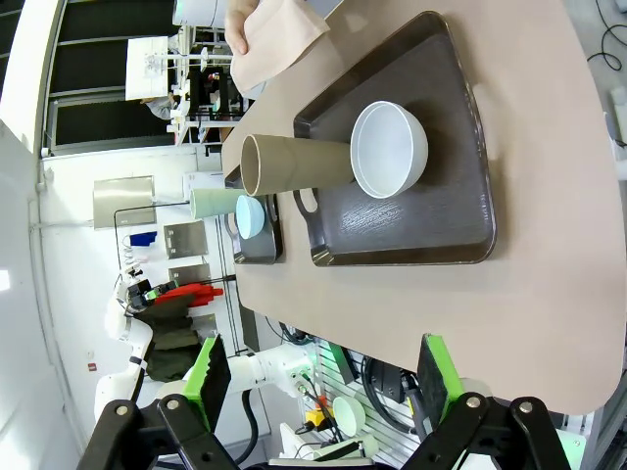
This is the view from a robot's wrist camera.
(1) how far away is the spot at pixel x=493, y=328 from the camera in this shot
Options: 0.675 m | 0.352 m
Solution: 0.352 m
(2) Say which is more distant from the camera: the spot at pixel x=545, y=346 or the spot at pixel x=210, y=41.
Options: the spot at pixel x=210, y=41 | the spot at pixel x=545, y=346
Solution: the spot at pixel x=210, y=41
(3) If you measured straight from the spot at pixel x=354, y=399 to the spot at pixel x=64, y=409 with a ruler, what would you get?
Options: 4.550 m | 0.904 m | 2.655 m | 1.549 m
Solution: 4.550 m
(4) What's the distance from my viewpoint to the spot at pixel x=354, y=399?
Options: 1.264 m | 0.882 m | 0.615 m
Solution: 0.882 m
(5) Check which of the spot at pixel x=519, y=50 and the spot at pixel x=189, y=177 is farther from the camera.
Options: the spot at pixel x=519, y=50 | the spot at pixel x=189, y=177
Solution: the spot at pixel x=189, y=177
